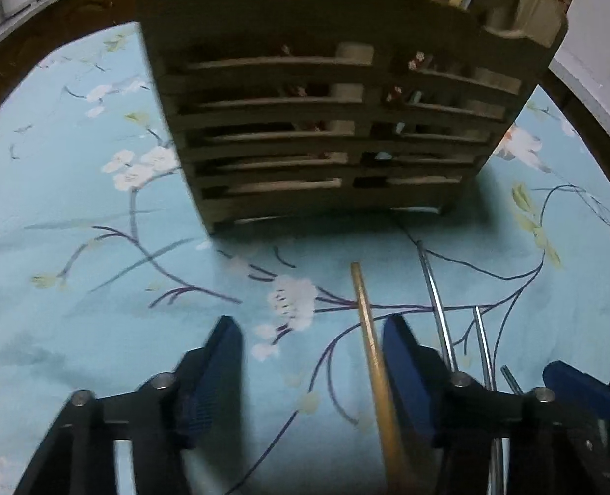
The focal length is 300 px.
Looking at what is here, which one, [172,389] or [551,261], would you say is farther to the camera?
[551,261]

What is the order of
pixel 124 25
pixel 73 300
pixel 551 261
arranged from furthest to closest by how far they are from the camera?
pixel 124 25
pixel 551 261
pixel 73 300

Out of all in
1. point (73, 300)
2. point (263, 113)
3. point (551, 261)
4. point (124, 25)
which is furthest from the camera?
point (124, 25)

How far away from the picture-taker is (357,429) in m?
0.10

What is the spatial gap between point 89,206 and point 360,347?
0.16 metres

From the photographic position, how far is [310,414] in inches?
4.18

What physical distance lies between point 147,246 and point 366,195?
10.9cm

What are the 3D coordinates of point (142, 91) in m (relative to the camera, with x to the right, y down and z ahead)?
(-0.134, -0.127, 0.199)

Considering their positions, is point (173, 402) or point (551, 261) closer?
point (173, 402)

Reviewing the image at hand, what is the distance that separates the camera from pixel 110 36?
270 mm

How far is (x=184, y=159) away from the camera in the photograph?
0.10 meters

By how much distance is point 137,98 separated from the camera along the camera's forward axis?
194 millimetres

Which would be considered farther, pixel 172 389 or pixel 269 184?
pixel 269 184

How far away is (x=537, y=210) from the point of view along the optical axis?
169mm

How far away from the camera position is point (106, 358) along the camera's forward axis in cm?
10.7

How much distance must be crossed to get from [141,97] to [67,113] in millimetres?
80

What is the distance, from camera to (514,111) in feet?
0.32

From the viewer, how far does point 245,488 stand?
89mm

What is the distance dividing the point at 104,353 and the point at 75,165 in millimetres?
133

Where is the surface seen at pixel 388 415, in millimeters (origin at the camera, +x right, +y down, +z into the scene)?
(34, 69, 108)

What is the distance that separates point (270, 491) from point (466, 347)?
106 mm

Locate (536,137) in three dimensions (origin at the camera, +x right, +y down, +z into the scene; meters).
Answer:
(0.225, -0.106, 0.218)

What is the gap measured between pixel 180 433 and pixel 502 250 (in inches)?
6.95
